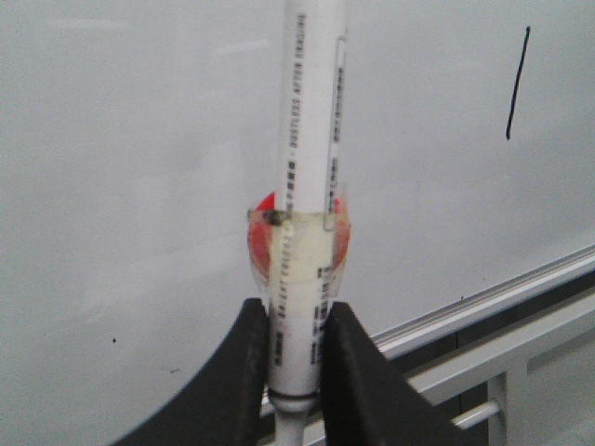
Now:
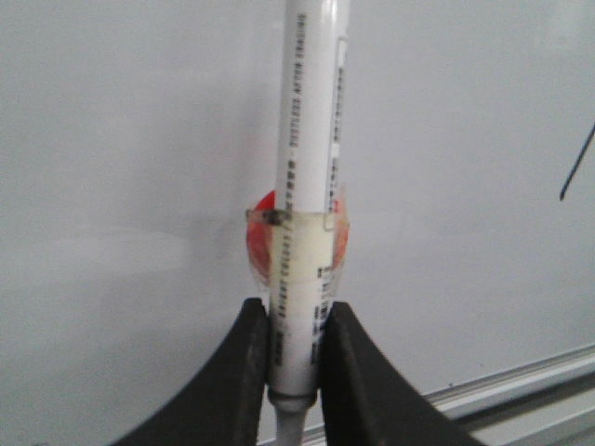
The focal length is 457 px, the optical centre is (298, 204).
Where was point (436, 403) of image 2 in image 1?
[450, 315]
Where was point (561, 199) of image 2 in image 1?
[507, 137]
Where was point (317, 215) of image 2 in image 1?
moved
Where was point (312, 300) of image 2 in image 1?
moved
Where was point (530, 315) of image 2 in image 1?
[515, 232]
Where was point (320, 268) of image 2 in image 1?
moved
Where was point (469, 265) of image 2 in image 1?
[446, 202]
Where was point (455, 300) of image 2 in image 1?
[442, 231]
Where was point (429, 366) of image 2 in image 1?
[436, 287]
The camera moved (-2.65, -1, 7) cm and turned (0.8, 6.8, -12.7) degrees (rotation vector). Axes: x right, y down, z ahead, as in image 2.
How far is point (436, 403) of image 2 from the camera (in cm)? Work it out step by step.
In image 1: (450, 315)
Lens distortion: small
With the camera's turn undone = (450, 315) rotated by (-0.8, -6.8, 12.7) degrees = (365, 343)
Shift in x = 365 − 436 = -71 px
Pixels from centre = 365 − 298 = 67 px
Depth = (focal length × move right − pixels from centre × move ahead) / shift = (457 × (-2.65) − 67 × 7) / (-71) = (-1211.05 − 469) / (-71) = -1680.05 / (-71) = 23.7 cm
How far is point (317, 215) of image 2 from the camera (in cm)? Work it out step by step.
In image 1: it moved, so can't triangulate
Depth by eye ≈ 11.4 cm
